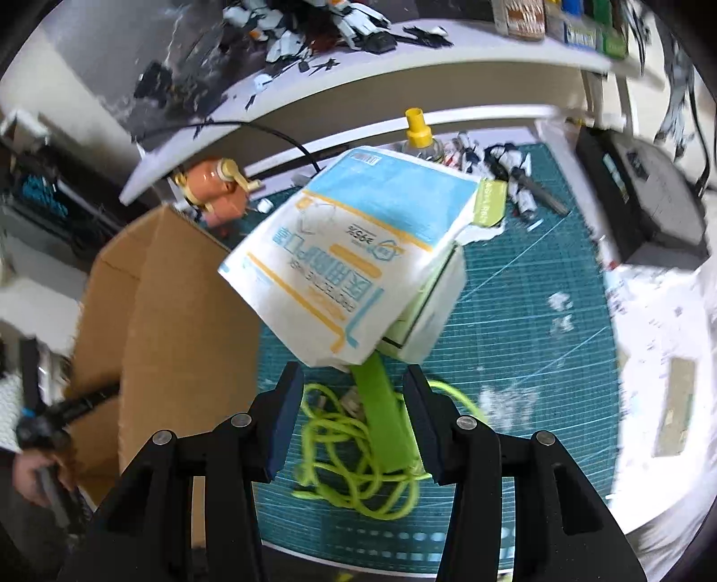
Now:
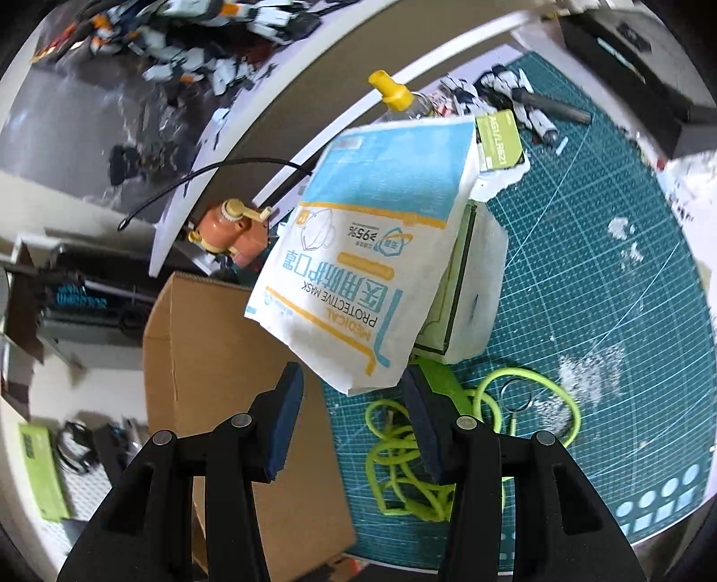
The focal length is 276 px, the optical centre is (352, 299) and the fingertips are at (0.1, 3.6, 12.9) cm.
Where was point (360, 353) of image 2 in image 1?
[331, 331]
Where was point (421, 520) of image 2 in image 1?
[331, 506]
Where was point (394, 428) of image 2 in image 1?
[325, 412]
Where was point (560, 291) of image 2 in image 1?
[495, 334]
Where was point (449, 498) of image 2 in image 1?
[366, 486]
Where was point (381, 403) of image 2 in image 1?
[314, 388]
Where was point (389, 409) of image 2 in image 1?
[322, 394]
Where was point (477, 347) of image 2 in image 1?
[418, 356]
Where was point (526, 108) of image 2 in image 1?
[519, 186]
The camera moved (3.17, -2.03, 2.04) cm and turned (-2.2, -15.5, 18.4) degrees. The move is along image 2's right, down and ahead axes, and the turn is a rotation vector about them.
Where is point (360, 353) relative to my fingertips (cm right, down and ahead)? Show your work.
Same point in image 1: (331, 331)
Lens distortion: small
Without the rotation = (331, 331) rotated by (2.2, 15.5, -18.4) degrees = (415, 314)
Shift in x = 415 - 360 = 55 px
Pixels from centre = 415 - 352 = 63 px
Depth = (focal length * move right - pixels from centre * move ahead) / shift = (276 * 3.17 - 63 * 2.04) / 55 = (874.92 - 128.52) / 55 = 746.4 / 55 = 13.6 cm
Right of the camera = (x - centre x) * depth / focal length = (360 - 352) * 13.6 / 276 = 0.4 cm
Down from the camera = (y - centre y) * depth / focal length = (353 - 299) * 13.6 / 276 = 2.7 cm
Offset = (right, down, depth) - fingertips = (0.4, 2.7, 13.6) - (0.1, 3.6, 12.9) = (0.3, -0.9, 0.7) cm
Is that point where the fingertips would close? maybe
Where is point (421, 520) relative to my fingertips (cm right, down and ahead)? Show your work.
Same point in image 1: (331, 506)
Lens distortion: too large to triangulate
Depth by eye: about 17.8 cm
Right of the camera: about 6.1 cm
Down from the camera: about 19.5 cm
Offset = (right, down, depth) - fingertips = (6.1, 19.5, 17.8) - (0.1, 3.6, 12.9) = (6.0, 15.9, 4.9) cm
Is that point where the fingertips would close? no
